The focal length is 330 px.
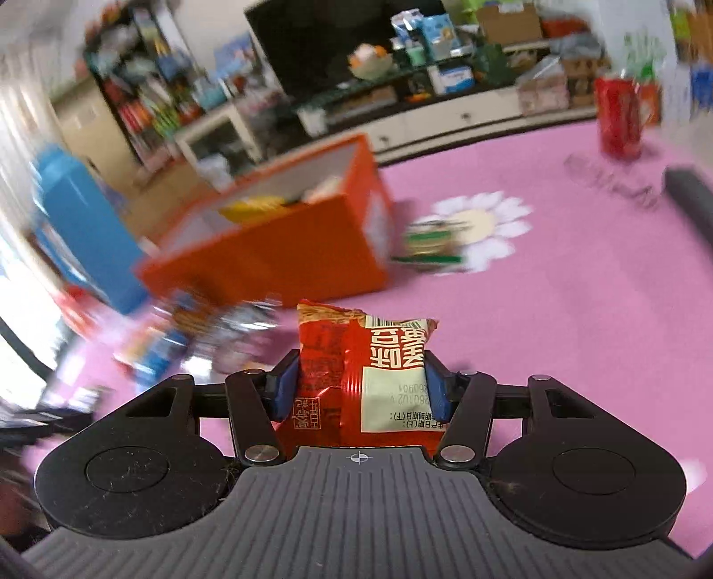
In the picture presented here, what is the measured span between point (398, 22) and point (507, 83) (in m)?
0.622

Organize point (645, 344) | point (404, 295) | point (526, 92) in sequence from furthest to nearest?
point (526, 92)
point (404, 295)
point (645, 344)

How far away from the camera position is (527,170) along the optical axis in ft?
1.223

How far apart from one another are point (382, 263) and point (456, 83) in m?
1.389

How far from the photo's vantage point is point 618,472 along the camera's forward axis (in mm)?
42

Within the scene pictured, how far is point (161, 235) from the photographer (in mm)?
1405

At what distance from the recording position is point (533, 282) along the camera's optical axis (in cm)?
24.3

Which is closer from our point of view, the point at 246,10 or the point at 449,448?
the point at 449,448

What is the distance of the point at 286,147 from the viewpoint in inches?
63.71

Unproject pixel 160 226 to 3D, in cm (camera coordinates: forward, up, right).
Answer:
(140.2, 26.1, -99.7)

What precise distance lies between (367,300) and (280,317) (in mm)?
94

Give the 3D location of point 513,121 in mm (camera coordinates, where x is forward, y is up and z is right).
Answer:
(1324, 740, 704)

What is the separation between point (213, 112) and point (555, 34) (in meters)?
1.861

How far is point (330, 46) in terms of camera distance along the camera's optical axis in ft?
4.815

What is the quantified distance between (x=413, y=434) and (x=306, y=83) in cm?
194.3

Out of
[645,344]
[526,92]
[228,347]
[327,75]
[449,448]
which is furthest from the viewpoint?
[327,75]

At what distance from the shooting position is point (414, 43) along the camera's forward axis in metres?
1.286

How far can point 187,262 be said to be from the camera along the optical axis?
30.8cm

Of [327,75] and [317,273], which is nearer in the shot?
[317,273]

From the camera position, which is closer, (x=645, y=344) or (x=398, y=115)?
(x=645, y=344)

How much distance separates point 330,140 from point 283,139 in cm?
36.9

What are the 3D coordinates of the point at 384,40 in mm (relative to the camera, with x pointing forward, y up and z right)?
(1410, 1246, 110)

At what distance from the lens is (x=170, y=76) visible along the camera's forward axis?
1601 mm
